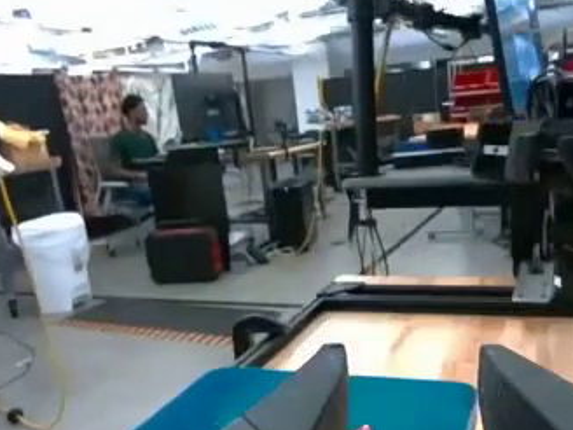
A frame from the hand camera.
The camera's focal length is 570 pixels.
[INFO] the blue rectangular plastic bin at column 418, row 411 left/right of gripper: right
[INFO] TCP to the blue rectangular plastic bin at column 418, row 411 along tool axis (centimetres): 31
